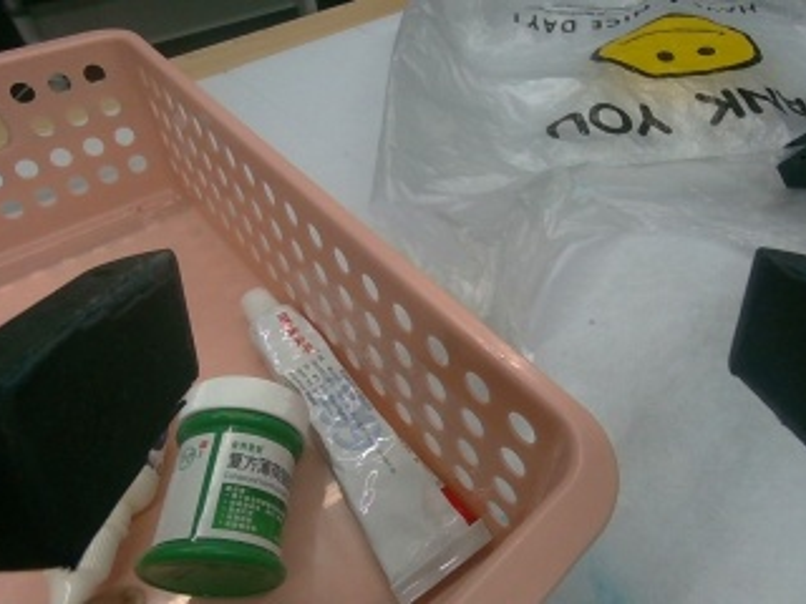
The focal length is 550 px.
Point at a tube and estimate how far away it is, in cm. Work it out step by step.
Position in the image: (358, 436)
Edge pixels: (304, 315), (447, 573)
Size in pixels = √((447 − 304)² + (573 − 315)²) = 295 px
Real size ≈ 10.8 cm
Depth = focal length × real size ÷ size in pixels = 550 × 10.8 ÷ 295 = 20.1 cm
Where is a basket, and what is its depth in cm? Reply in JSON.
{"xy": [457, 366], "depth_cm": 13.9}
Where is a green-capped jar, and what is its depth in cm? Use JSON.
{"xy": [227, 494], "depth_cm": 14.9}
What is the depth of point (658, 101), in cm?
33.6
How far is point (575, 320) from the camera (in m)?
0.234
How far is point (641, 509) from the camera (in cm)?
18.0
